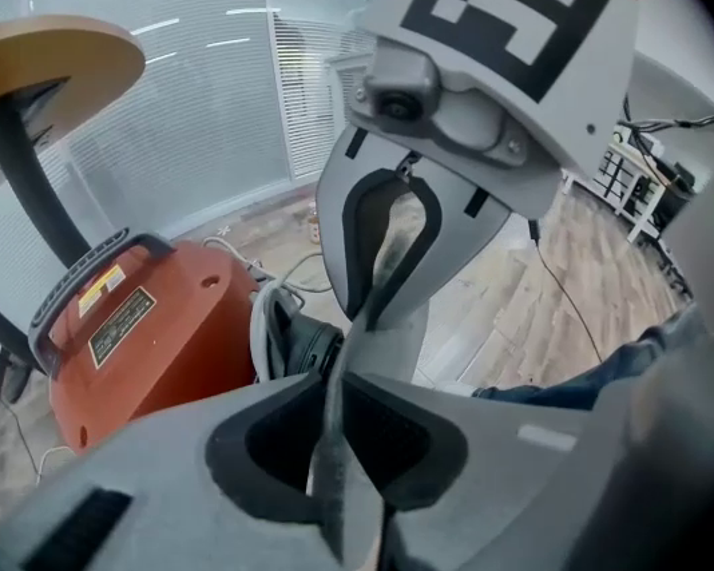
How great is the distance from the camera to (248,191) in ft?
3.381

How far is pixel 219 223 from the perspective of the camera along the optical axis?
3.054 feet

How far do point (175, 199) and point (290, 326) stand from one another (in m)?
1.200

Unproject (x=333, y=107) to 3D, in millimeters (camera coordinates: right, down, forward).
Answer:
(-113, -1089, 976)

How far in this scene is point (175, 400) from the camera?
0.070 metres

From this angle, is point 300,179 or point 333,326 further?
point 300,179

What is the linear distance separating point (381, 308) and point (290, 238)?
2.720ft

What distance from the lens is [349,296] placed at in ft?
0.415

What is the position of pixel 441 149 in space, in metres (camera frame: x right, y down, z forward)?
(0.040, -0.061, 0.078)

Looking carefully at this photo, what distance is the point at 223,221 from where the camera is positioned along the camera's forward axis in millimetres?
947

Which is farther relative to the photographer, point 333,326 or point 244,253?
point 244,253

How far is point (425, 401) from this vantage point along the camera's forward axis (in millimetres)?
71

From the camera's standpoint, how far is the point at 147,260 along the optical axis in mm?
123

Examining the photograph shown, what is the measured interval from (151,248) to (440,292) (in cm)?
74.2

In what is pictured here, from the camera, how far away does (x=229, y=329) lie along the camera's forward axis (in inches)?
4.16

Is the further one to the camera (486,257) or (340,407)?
(486,257)

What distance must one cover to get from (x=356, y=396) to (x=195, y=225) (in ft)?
4.207
